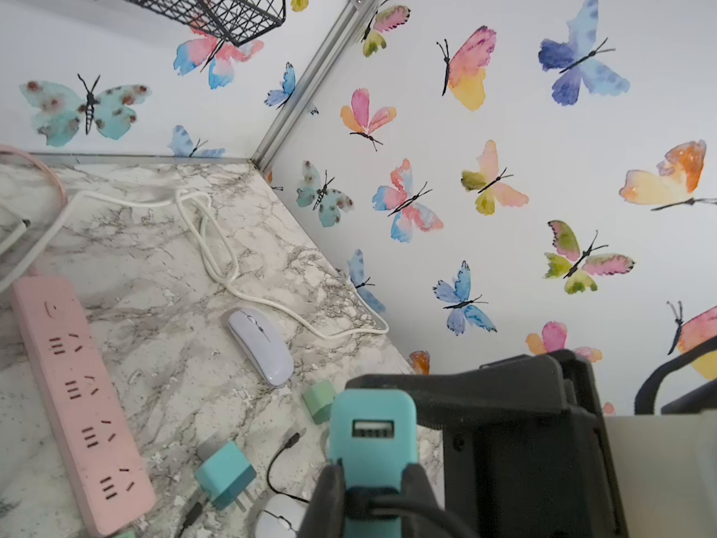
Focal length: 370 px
approx. length of the pink power strip - 23.0 centimetres.
farther from camera (the teal charger at (375,415) vs the pink power strip) - The pink power strip.
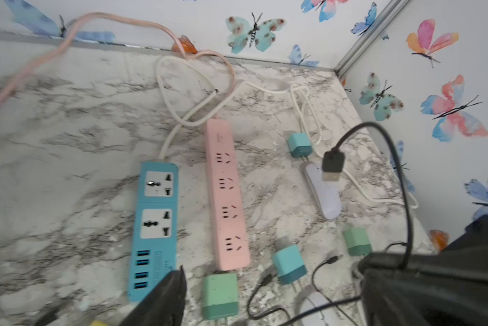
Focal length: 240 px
farther from camera (the teal charger at (298,141) vs the pink power strip) - The teal charger.
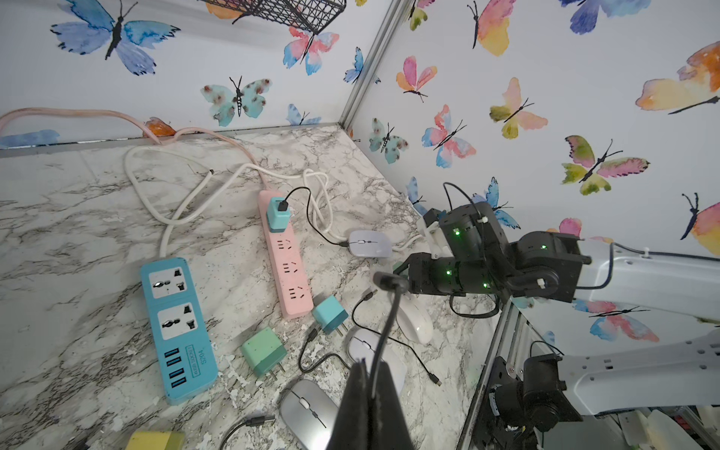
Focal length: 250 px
farther from camera (the wireless mouse at (308,410) vs the teal plug block at (278,218)) - The teal plug block.
